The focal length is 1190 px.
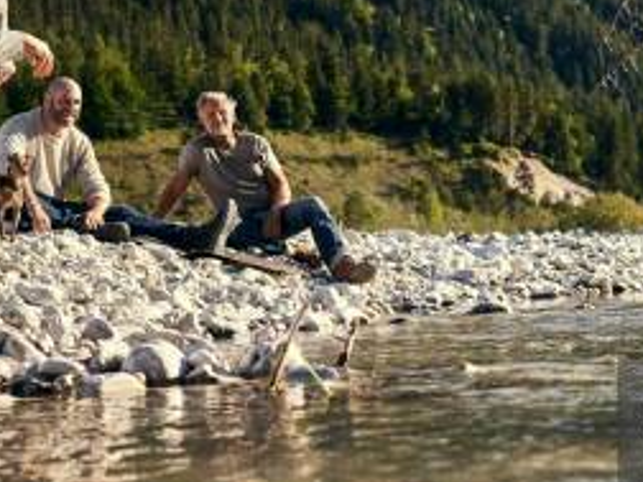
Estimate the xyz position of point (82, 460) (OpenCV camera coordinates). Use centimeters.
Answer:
(-75, 70, 391)

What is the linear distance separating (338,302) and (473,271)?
239 inches

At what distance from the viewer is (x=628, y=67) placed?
7.58 metres

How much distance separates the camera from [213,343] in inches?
314

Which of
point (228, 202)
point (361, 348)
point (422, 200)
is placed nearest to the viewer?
point (361, 348)

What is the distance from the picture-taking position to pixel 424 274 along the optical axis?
1501 cm

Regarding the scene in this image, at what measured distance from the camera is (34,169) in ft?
33.2

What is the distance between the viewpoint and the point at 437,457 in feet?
12.1

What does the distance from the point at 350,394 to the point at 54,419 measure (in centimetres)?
129

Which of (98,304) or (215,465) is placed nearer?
(215,465)

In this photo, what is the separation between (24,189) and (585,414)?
648cm

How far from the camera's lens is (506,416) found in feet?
14.7

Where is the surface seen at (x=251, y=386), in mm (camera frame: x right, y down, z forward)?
(-326, 688, 5715)

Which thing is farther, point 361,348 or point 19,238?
point 19,238

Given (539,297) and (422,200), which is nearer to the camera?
(539,297)

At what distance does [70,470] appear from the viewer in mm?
3732

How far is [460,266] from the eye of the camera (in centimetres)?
1632

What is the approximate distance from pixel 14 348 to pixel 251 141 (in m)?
3.90

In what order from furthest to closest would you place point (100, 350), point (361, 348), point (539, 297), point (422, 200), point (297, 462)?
point (422, 200) → point (539, 297) → point (361, 348) → point (100, 350) → point (297, 462)

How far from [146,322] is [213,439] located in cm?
428

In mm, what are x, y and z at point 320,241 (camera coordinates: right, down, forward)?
(-3, 1, 9954)

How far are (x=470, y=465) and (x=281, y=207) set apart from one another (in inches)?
260

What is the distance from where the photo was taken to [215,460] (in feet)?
12.5
